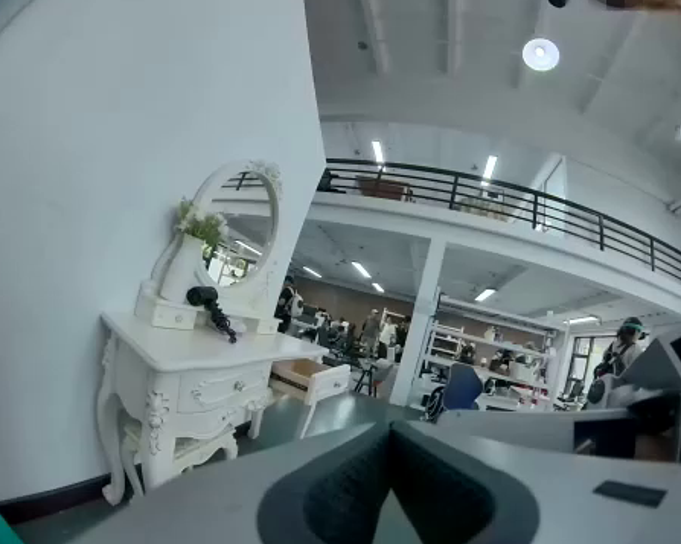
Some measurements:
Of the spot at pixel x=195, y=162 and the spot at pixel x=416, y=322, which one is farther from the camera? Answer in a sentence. Depth comparison of the spot at pixel x=416, y=322 and the spot at pixel x=195, y=162: the farther is the spot at pixel x=416, y=322.
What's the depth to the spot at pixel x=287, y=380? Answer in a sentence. In camera coordinates, the spot at pixel x=287, y=380 has a depth of 2.8 feet.
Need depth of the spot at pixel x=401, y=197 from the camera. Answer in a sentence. The spot at pixel x=401, y=197 has a depth from the camera of 11.6 feet.
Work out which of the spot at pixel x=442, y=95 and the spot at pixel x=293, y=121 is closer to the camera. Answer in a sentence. Weighing the spot at pixel x=442, y=95 against the spot at pixel x=293, y=121 for camera distance, the nearer is the spot at pixel x=293, y=121.
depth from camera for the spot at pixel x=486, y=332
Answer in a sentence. The distance between the lens and the spot at pixel x=486, y=332 is 8.6 feet.
